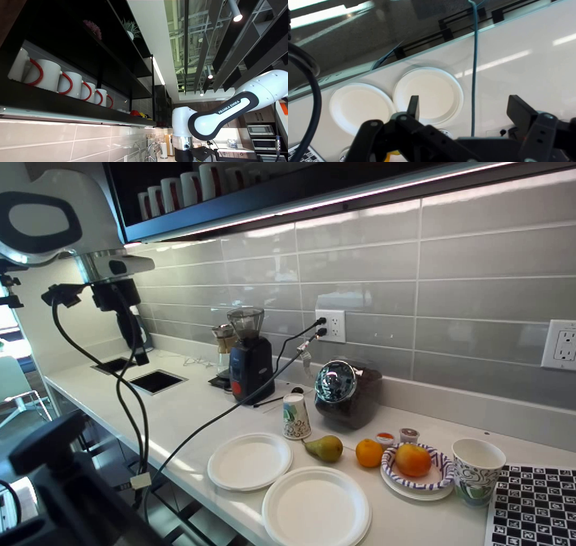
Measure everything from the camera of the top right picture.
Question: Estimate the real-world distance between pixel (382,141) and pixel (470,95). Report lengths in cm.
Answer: 45.4 cm

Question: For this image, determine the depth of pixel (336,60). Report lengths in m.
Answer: 1.652 m

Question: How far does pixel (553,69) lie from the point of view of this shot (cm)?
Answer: 48.6 cm

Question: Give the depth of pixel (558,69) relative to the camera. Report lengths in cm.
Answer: 48.5 cm

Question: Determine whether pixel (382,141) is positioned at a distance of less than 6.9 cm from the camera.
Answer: no

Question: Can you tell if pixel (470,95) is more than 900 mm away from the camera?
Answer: no

